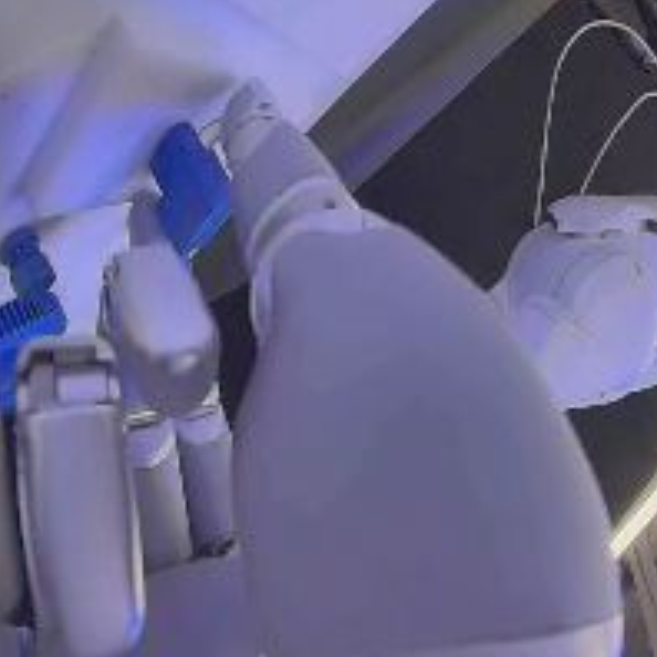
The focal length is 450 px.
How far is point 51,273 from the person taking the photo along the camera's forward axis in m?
0.12

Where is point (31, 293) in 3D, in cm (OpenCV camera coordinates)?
(-8.9, -0.7, 11.5)

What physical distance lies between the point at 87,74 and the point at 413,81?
0.29 meters

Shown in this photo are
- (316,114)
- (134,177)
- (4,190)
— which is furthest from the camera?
(316,114)

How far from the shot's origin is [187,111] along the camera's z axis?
125 mm

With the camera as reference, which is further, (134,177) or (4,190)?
(134,177)

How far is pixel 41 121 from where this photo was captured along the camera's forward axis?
86 mm

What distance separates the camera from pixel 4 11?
5.6 centimetres

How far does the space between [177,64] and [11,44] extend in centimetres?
4.8

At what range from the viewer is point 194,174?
0.389 ft

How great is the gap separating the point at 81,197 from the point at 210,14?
2.24 inches

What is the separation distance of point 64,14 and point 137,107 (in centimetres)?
3.8

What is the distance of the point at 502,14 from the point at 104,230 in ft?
1.18

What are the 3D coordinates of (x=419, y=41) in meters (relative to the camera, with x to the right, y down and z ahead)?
(0.060, -0.140, 0.252)

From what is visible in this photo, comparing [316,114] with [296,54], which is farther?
[316,114]

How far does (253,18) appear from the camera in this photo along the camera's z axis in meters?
0.11

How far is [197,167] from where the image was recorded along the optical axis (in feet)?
0.39

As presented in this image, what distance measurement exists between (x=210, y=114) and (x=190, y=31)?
39 mm

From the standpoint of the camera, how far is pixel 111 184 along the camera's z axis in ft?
0.40

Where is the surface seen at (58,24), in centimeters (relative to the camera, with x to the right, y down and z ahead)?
(-5.2, -4.8, 6.8)

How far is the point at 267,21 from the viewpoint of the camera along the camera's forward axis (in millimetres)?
110

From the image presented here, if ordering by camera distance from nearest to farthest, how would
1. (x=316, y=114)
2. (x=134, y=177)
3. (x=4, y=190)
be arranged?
(x=4, y=190) → (x=134, y=177) → (x=316, y=114)
